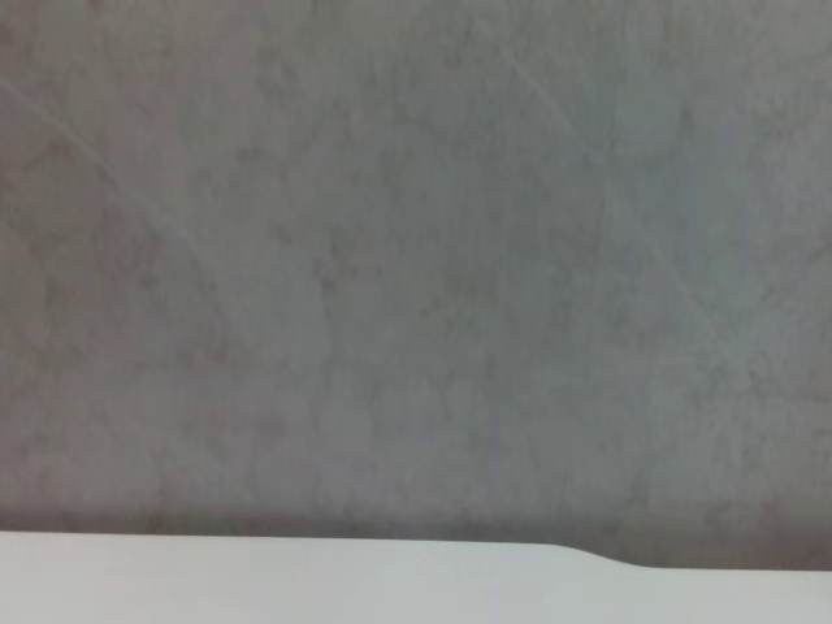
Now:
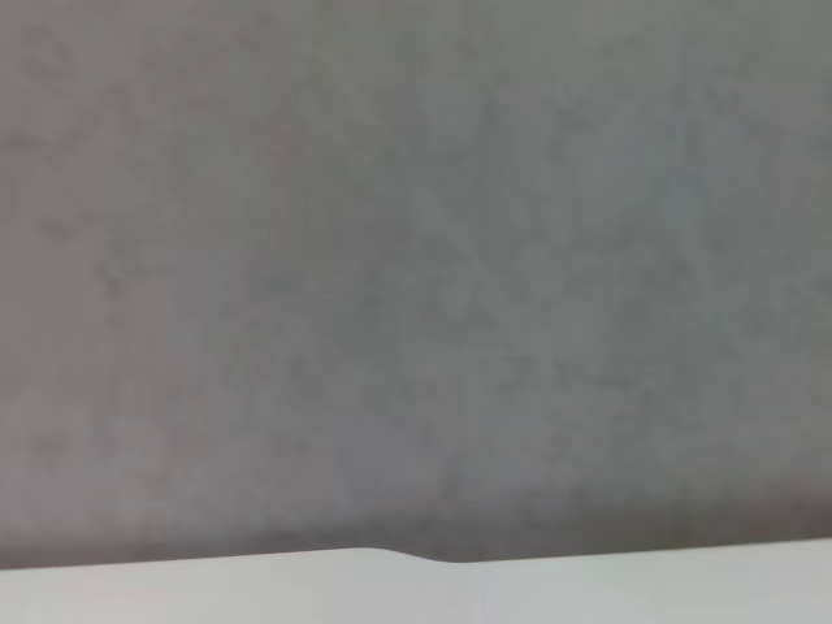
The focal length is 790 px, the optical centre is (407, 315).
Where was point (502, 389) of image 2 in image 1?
[693, 397]
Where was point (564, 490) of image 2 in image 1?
[754, 504]
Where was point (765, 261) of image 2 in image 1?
out of view
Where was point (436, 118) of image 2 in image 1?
[639, 128]
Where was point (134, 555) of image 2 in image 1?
[338, 532]
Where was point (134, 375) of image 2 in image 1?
[346, 365]
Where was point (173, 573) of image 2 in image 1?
[375, 551]
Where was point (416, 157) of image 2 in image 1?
[617, 166]
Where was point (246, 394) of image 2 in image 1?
[443, 389]
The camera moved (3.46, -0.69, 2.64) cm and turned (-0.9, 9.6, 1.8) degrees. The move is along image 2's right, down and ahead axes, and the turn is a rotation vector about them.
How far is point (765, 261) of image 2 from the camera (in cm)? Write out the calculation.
Match in image 1: out of view, so can't triangulate
Depth ≈ 49.5 cm
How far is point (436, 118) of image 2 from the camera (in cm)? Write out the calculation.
Match in image 1: (639, 128)
Lens distortion: small
With the camera's turn undone = (639, 128) rotated by (0.9, -9.6, -1.8) degrees = (495, 116)
Shift in x = 495 - 436 = 59 px
Pixels from centre = 495 - 407 = 88 px
Depth = (focal length × move right - pixels from centre × move ahead) / shift = (790 × 3.46 - 88 × 2.64) / 59 = (2733.4 - 232.32) / 59 = 2501.08 / 59 = 42.4 cm
